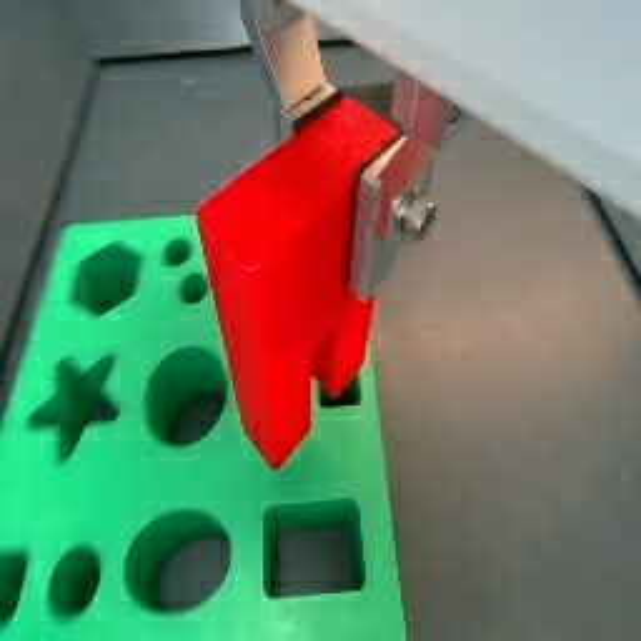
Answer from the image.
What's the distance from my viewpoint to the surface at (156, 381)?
about 10.0 in
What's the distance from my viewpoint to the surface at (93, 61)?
about 19.8 in
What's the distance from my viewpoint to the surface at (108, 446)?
about 9.0 in
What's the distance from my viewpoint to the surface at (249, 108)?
about 17.8 in
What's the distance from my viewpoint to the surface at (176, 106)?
about 18.0 in
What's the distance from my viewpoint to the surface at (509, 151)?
about 16.2 in
